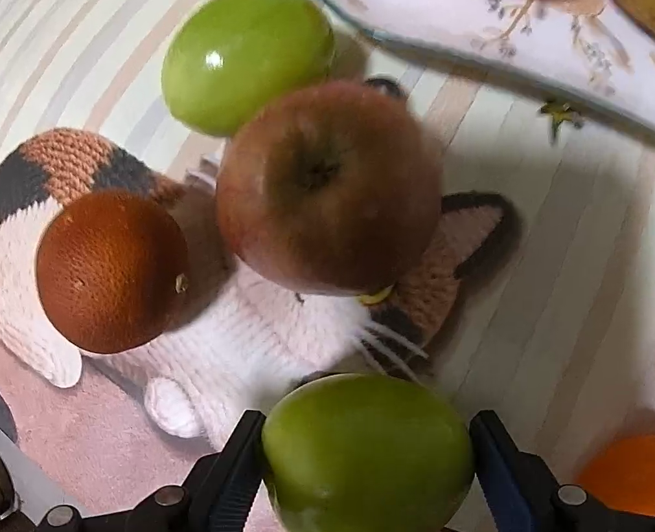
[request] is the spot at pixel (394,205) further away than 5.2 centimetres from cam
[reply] yes
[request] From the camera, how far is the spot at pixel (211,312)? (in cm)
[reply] 14.2 centimetres
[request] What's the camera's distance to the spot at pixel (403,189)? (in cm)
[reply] 8.9 centimetres
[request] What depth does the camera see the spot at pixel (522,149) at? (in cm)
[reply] 14.2 centimetres
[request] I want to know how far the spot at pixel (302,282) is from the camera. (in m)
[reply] 0.101 metres
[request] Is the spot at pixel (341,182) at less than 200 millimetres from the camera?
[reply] yes
